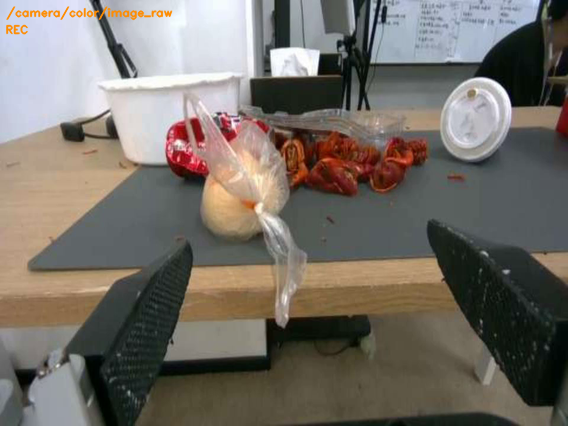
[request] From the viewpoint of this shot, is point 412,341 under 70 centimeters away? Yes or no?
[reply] No.
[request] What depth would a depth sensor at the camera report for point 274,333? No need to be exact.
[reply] 125 centimeters.
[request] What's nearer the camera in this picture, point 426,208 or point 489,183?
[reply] Point 426,208.
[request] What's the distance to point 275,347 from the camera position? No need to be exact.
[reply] 120 centimeters.
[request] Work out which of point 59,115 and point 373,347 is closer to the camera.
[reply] Point 59,115.
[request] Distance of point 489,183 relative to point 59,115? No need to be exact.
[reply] 100 centimeters.
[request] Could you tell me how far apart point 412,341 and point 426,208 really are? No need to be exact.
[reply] 108 centimeters.
